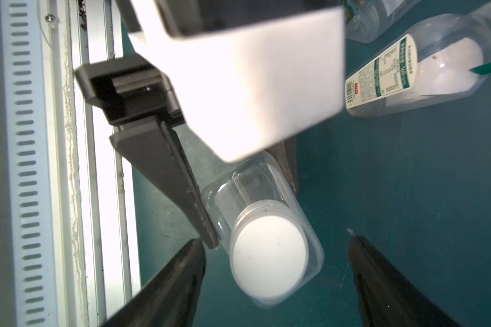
How far from the camera would you say the white bottle cap near (x=270, y=247) is (centimetres)? -> 9.4 centimetres
how wide the white bottle cap near (x=270, y=247) is (centimetres)? -> 3.7 centimetres
